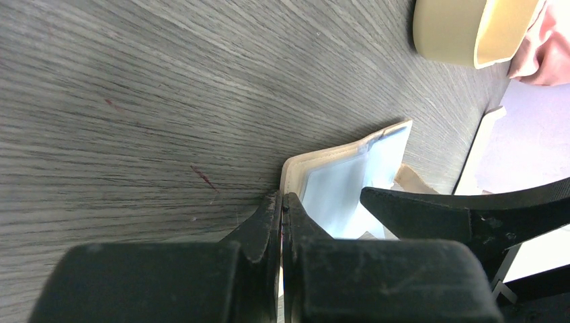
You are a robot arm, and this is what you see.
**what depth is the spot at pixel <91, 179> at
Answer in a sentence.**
It's about 8.3 centimeters away.

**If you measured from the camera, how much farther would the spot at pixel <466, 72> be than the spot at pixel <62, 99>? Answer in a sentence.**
The spot at pixel <466, 72> is 26.9 centimeters farther back.

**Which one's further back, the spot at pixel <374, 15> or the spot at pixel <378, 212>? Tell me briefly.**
Farther: the spot at pixel <378, 212>

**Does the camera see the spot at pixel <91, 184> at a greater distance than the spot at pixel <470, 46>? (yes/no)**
No.

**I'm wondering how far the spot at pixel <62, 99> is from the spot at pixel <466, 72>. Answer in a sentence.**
It's about 39.2 centimeters.

